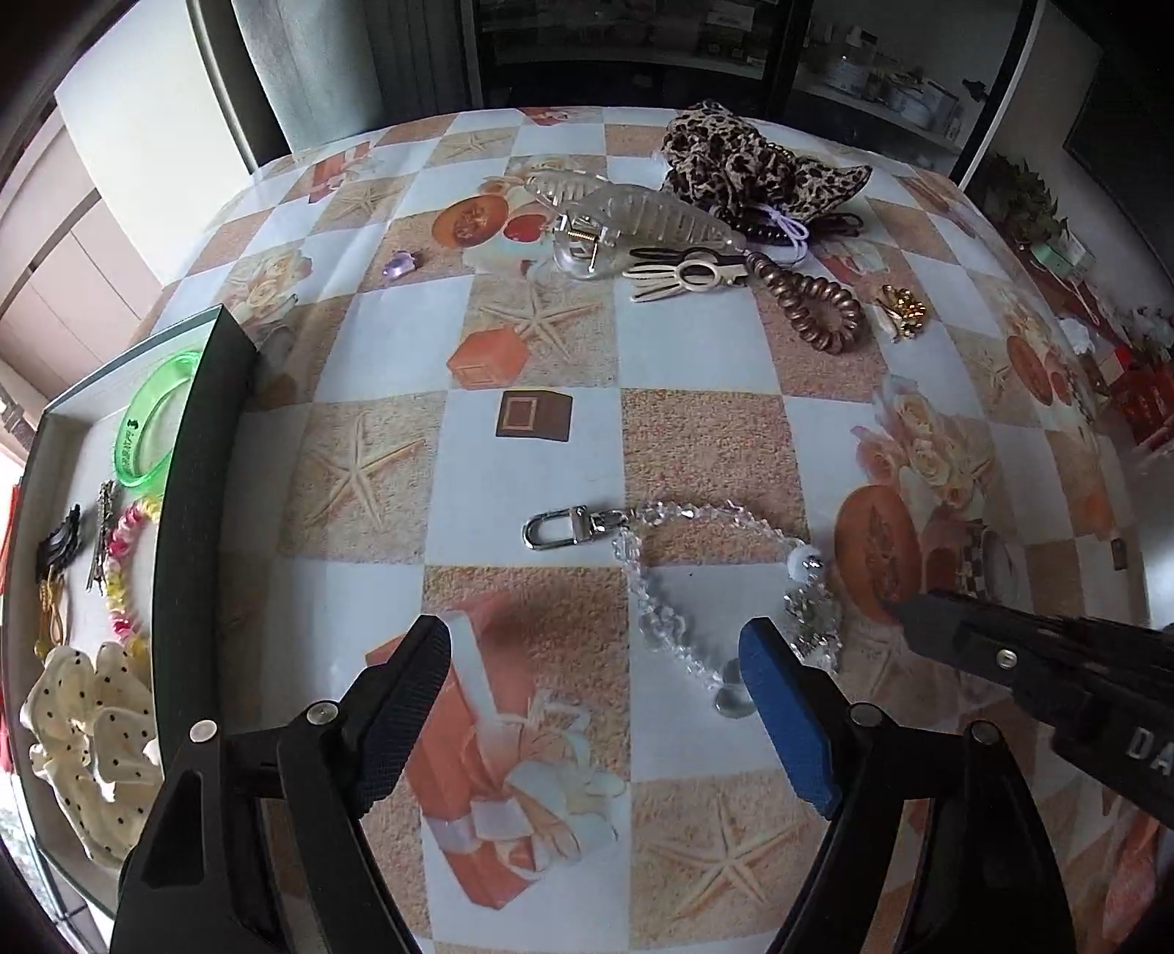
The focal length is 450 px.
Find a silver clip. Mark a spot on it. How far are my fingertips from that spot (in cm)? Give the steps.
Where the fingertips would meet: pixel (591, 619), depth: about 13.1 cm
Silver clip: pixel (588, 525), depth: about 14.0 cm
Forward = object depth - fingertip depth = 14.0 - 13.1 = 0.9 cm
Right of the fingertips: about -0.1 cm
Down from the fingertips: about -2.7 cm
Total distance = sqrt(forward^2 + right^2 + down^2) = sqrt(0.9^2 + (-0.1)^2 + (-2.7)^2) = 2.8 cm
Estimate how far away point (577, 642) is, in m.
0.127
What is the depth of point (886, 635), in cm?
12.6
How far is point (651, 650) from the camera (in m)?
0.126
